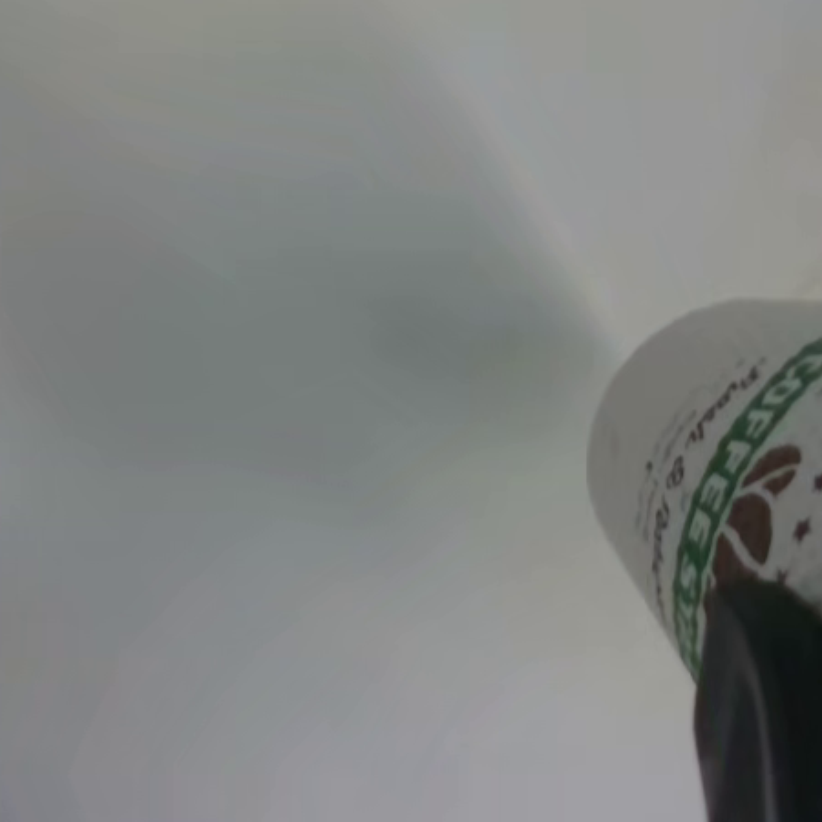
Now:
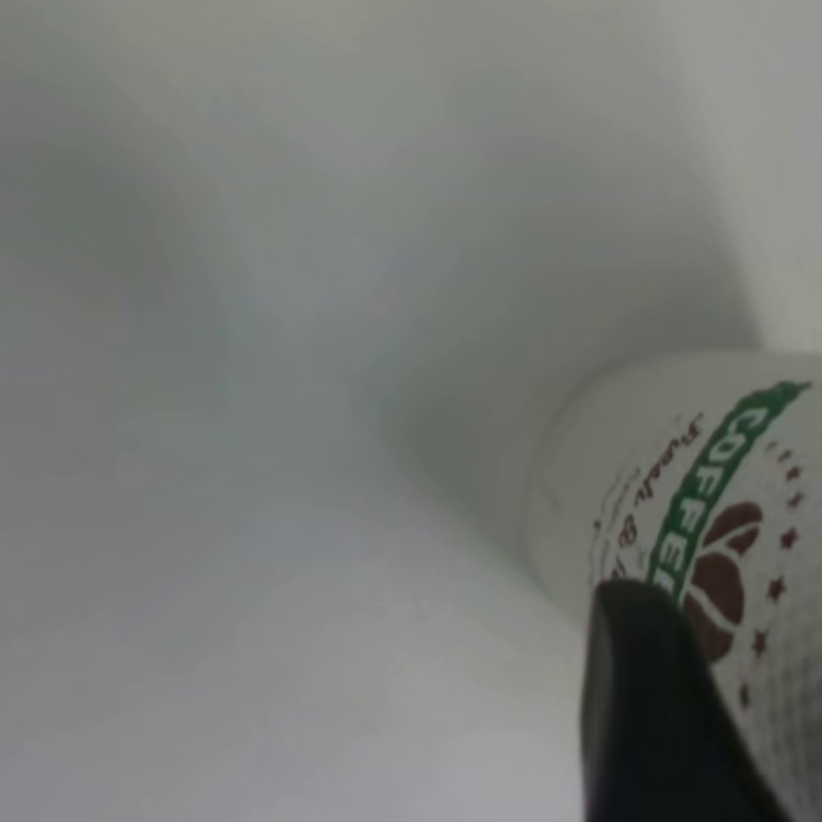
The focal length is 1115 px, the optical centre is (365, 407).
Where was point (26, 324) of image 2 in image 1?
[134, 424]
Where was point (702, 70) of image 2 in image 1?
[573, 192]
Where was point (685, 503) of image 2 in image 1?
moved
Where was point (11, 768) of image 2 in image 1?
[156, 722]
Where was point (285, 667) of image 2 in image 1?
[334, 641]
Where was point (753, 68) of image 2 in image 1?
[611, 185]
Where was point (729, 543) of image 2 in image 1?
moved
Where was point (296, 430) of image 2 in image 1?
[320, 474]
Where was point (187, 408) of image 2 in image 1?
[244, 467]
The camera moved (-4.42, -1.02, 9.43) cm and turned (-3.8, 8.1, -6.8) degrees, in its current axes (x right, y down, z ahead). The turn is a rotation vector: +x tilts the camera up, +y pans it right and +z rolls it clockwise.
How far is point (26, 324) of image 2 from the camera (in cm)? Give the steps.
Match in image 1: (134, 424)
Lens distortion: small
Without the rotation = (134, 424) rotated by (3.8, -8.1, 6.8) degrees = (-33, 311)
Shift in x = -33 - 26 = -59 px
Pixels from centre = -33 - 365 = -398 px
Depth = (focal length * move right - pixels from centre * move ahead) / shift = (1115 * (-4.42) - (-398) * 9.43) / (-59) = (-4928.3 - (-3753.14)) / (-59) = -1175.16 / (-59) = 19.9 cm
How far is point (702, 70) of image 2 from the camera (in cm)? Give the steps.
Match in image 1: (573, 192)
Lens distortion: small
Without the rotation = (573, 192) rotated by (3.8, -8.1, 6.8) degrees = (443, 136)
Shift in x = 443 - 702 = -259 px
Pixels from centre = 443 - 365 = 78 px
Depth = (focal length * move right - pixels from centre * move ahead) / shift = (1115 * (-4.42) - 78 * 9.43) / (-259) = (-4928.3 - 735.54) / (-259) = -5663.84 / (-259) = 21.9 cm
